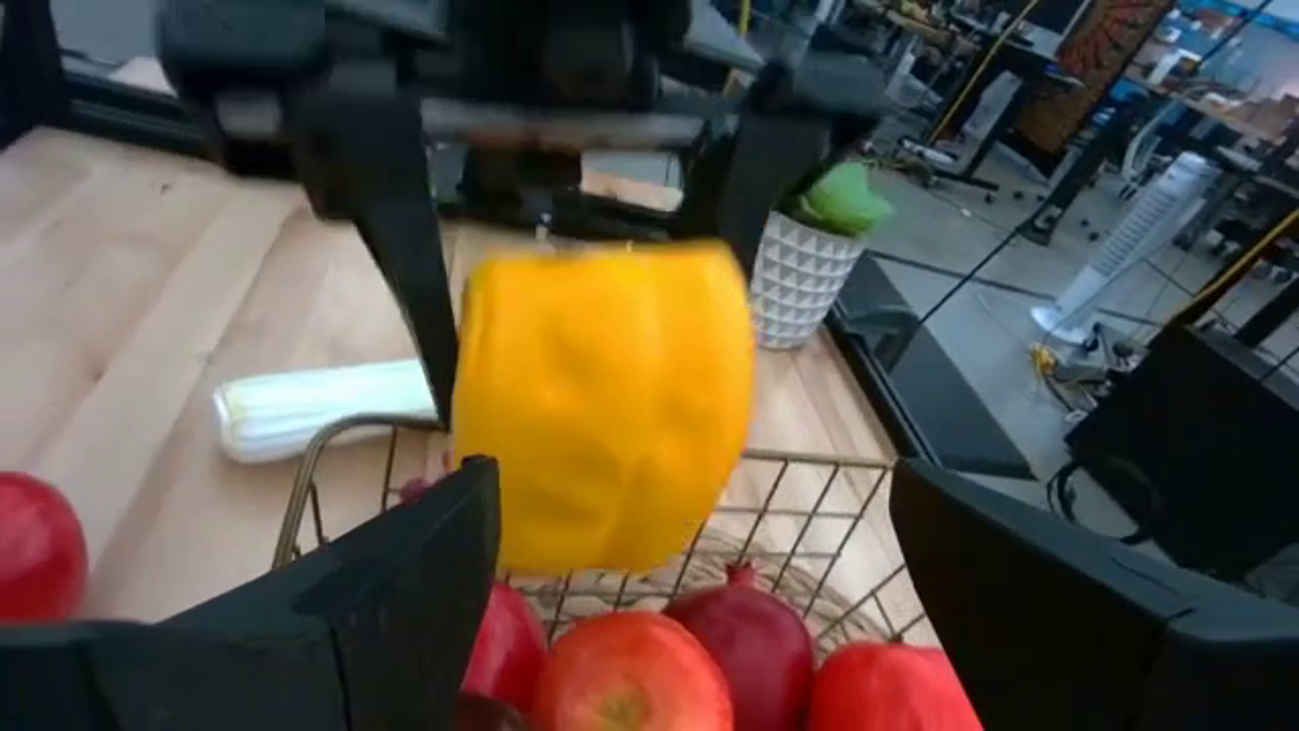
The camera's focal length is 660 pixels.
Does the pepper measure less than 0.038 metres from side to side?
[A] No
[B] Yes

[A]

Estimate depth: the pepper.
[A] 0.069 metres
[B] 0.242 metres
[C] 0.130 metres

[C]

